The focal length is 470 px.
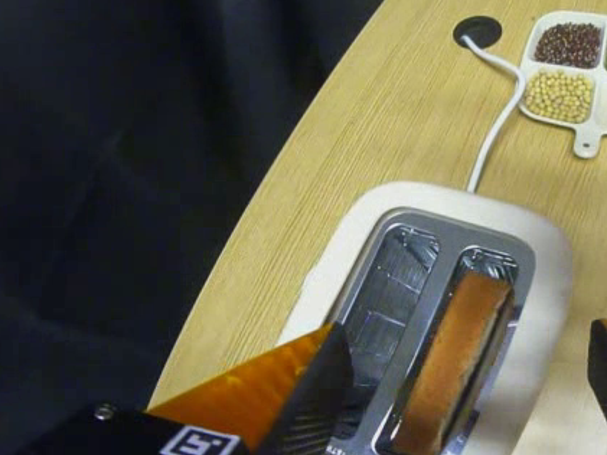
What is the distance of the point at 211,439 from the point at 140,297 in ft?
2.73

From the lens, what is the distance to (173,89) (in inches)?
30.63

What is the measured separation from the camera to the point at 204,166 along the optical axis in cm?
89.4

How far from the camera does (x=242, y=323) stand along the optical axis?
45.5 cm

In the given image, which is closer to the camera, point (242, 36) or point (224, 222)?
point (242, 36)

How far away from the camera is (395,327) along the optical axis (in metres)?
0.22

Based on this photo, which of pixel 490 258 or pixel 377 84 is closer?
pixel 490 258

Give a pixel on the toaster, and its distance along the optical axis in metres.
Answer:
[436, 362], 0.161 metres

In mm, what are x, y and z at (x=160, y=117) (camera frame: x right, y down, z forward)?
(-256, -199, 777)

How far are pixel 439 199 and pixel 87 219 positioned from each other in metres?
0.66

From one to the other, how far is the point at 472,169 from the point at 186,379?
37.4 cm

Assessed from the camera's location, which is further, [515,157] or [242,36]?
[242,36]

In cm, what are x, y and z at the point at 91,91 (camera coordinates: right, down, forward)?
(-34.3, -20.9, 65.5)

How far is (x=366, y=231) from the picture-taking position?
24.3cm

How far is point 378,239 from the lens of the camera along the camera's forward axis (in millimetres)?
239

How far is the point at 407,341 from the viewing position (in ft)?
0.70

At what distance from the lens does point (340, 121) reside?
1.624 feet

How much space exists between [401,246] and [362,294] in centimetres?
3.4
